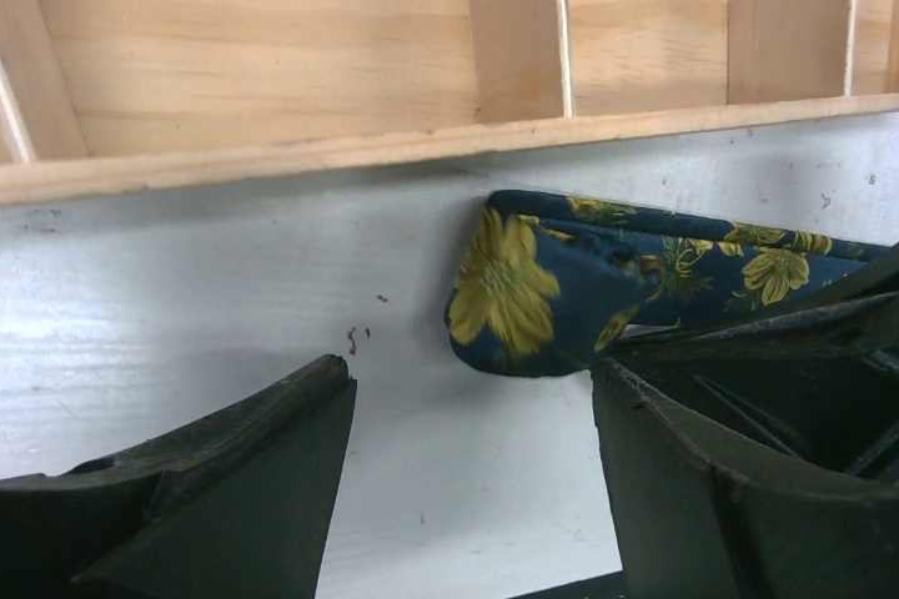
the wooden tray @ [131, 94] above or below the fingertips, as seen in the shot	Above
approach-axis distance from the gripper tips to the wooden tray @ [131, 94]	4 centimeters
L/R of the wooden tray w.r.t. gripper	Left
